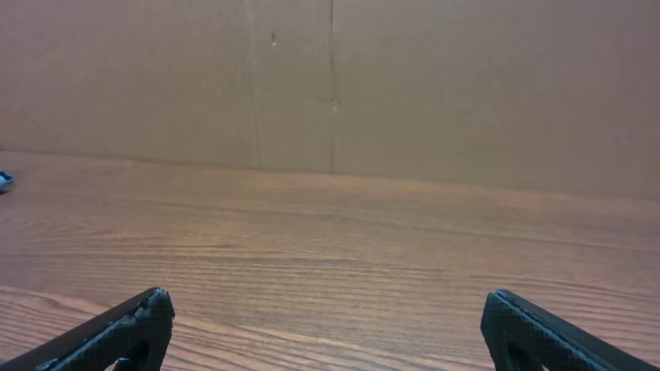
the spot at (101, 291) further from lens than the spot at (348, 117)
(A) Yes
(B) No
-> (B) No
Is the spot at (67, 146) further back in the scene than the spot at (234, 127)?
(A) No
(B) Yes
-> (B) Yes
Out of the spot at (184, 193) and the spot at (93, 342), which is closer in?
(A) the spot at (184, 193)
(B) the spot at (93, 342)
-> (B) the spot at (93, 342)
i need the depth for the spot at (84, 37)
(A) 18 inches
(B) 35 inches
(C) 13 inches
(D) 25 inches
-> (D) 25 inches
